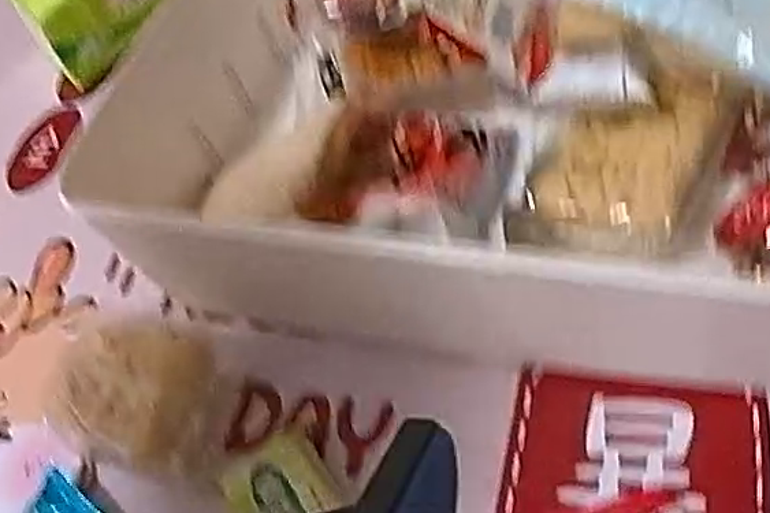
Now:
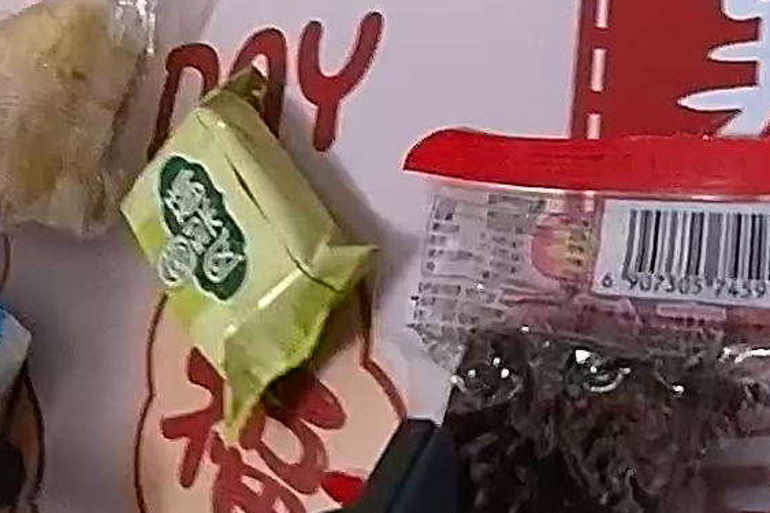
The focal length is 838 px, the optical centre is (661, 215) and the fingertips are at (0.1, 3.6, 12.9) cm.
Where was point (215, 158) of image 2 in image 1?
[295, 473]
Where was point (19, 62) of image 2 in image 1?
[148, 365]
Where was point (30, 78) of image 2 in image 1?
[159, 381]
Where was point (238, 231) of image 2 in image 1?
out of view
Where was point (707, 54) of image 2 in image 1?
[574, 470]
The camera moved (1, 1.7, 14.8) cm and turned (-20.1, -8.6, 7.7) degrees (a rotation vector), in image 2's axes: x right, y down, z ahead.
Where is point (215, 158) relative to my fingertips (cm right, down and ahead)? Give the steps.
Same point in image 1: (295, 473)
Lens distortion: large, but it mostly cancels out here
With the camera's turn undone = (295, 473) rotated by (20.1, 8.6, -7.7) degrees = (466, 201)
Disparity in x = 466 − 215 = 251 px
Pixels from centre = 466 − 661 = -195 px
Depth = (focal length × move right − pixels from centre × move ahead) / disparity = (838 × 1 − (-195) × 14.8) / 251 = (838 − (-2886)) / 251 = 3724 / 251 = 14.8 cm
Right of the camera ≈ -8.8 cm
Down from the camera ≈ -1.1 cm
From the fingertips = (right, down, depth) − fingertips = (-8.8, -1.1, 14.8) − (0.1, 3.6, 12.9) = (-8.9, -4.7, 1.9) cm
If I closed now, would that point be between the fingertips? no
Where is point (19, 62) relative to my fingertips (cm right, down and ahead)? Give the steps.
Same point in image 1: (148, 365)
Lens distortion: too large to triangulate
Estimated depth ≈ 16.4 cm
Right of the camera ≈ -16.3 cm
Down from the camera ≈ -3.9 cm
From the fingertips = (right, down, depth) − fingertips = (-16.3, -3.9, 16.4) − (0.1, 3.6, 12.9) = (-16.4, -7.5, 3.5) cm
If I closed now, would that point be between the fingertips? no
